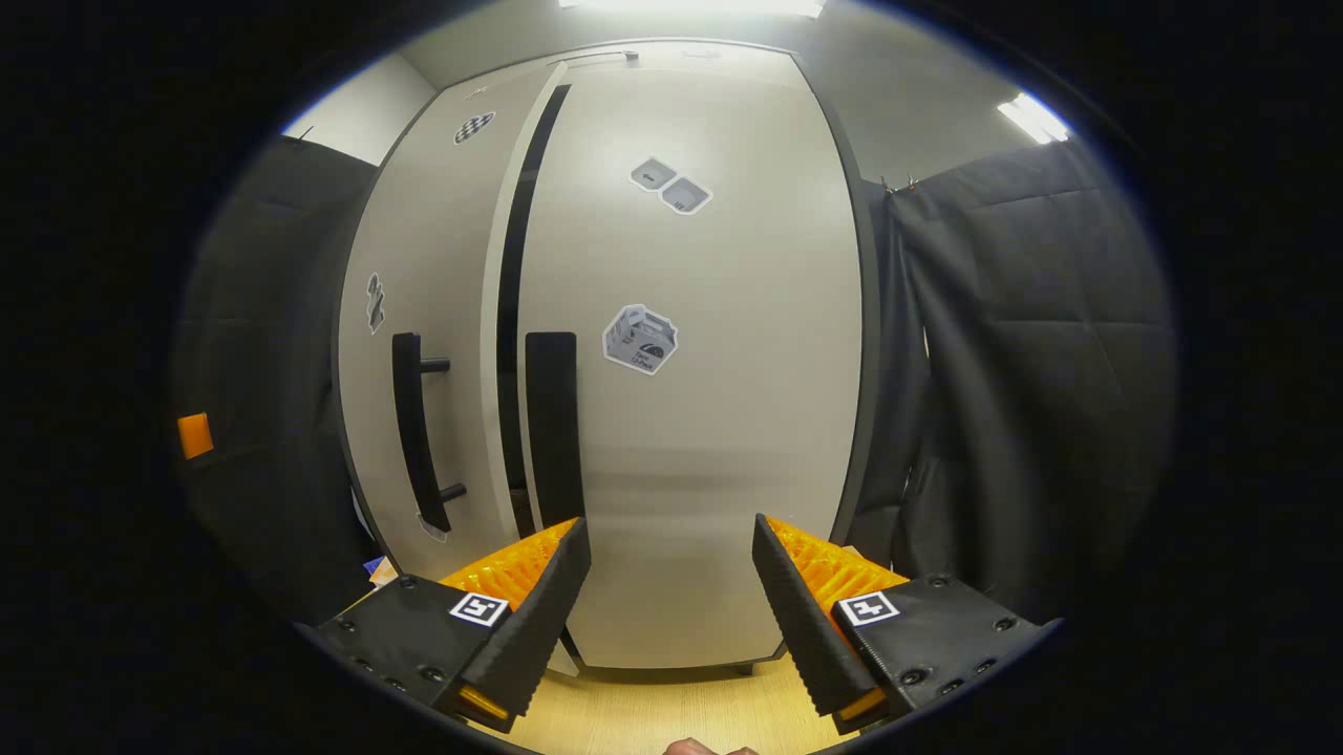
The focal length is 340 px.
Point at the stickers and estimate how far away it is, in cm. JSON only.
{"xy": [640, 339], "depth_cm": 20.2}
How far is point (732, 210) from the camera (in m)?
0.20
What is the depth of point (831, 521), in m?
0.23
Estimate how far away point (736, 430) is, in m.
0.22
